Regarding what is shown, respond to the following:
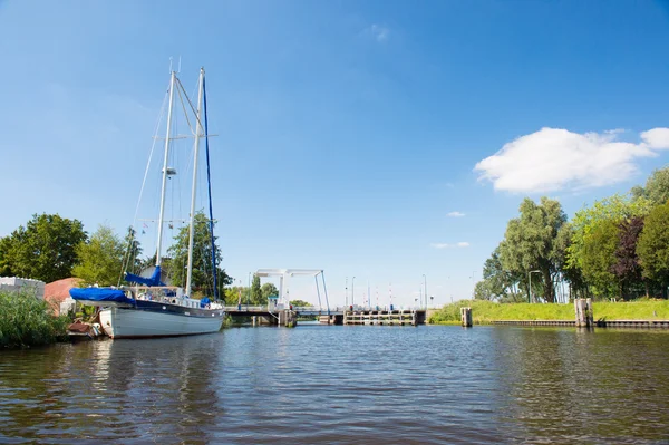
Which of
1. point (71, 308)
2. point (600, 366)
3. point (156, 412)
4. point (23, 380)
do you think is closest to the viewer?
point (156, 412)

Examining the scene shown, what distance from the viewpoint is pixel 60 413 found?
427 inches

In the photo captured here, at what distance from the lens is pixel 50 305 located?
31.8m

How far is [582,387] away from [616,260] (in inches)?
2300

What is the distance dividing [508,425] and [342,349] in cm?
2190

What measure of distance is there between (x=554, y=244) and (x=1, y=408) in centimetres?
8005

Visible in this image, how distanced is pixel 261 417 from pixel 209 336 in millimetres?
38333

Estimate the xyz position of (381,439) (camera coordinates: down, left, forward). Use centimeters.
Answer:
(423, -92, 888)

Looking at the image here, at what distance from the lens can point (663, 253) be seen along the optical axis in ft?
181

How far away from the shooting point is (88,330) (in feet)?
114

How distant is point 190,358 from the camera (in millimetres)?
23828

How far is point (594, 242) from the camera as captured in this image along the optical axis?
66.9m

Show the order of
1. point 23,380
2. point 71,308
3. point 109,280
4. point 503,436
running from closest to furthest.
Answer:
1. point 503,436
2. point 23,380
3. point 71,308
4. point 109,280

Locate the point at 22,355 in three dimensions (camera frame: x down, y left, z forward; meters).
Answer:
(6.68, 15.69, 22.98)

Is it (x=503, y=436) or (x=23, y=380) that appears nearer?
(x=503, y=436)

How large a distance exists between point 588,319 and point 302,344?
42.2 metres

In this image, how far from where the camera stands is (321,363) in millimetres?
22672

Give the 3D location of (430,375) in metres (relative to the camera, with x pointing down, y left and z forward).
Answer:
(6.03, -3.81, 18.03)

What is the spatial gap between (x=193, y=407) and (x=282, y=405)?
2291 mm

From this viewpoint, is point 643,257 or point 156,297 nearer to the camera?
point 156,297

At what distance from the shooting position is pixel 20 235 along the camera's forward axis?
70.6 m

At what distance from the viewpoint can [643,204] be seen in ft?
237
